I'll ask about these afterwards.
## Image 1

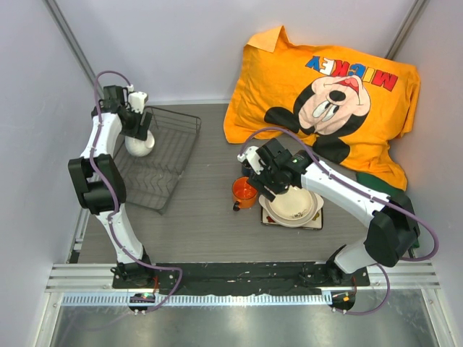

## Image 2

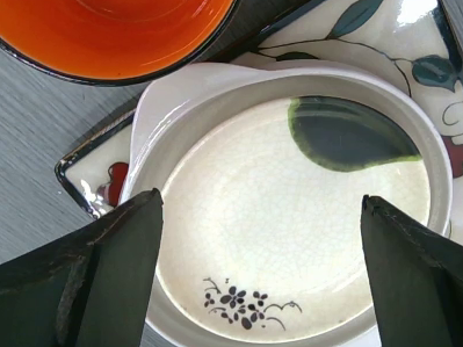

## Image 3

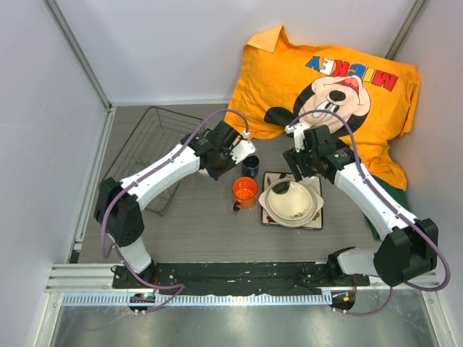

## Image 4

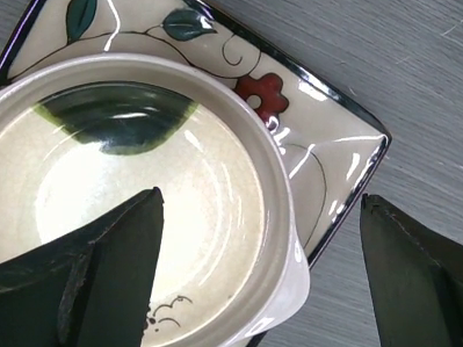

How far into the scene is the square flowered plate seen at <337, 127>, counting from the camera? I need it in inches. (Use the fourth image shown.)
10.5 inches
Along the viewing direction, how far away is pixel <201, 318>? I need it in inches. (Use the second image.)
10.0 inches
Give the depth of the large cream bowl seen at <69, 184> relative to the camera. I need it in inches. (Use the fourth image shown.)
9.9 inches
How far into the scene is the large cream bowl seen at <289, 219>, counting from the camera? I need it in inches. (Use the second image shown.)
9.8 inches
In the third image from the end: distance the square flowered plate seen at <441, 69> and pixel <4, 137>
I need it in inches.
9.1 inches
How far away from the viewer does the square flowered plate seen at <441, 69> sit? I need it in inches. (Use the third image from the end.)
9.1 inches
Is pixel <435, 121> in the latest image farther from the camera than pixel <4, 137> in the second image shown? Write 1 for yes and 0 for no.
1
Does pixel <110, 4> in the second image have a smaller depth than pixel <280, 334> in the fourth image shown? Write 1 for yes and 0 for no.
1
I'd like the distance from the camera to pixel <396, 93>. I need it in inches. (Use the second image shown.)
8.4 inches
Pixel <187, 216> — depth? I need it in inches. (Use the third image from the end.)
9.3 inches
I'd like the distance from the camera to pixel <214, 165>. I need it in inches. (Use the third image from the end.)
8.7 inches
